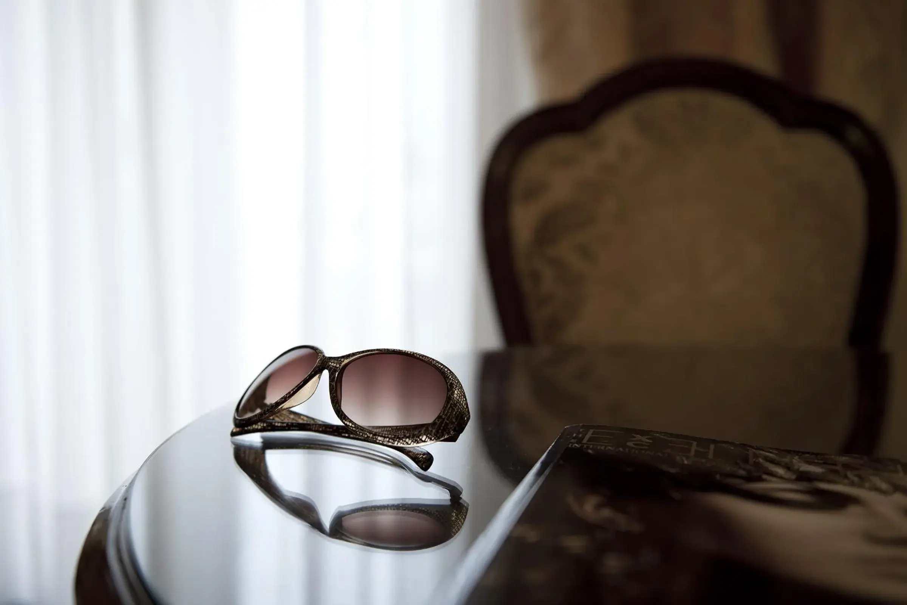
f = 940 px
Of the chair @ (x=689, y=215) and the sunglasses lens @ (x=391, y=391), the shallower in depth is the sunglasses lens.
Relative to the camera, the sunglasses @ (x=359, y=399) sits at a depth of 0.52 metres.
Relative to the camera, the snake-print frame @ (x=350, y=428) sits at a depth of 0.51 metres.
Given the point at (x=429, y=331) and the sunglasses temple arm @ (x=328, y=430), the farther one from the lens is the point at (x=429, y=331).
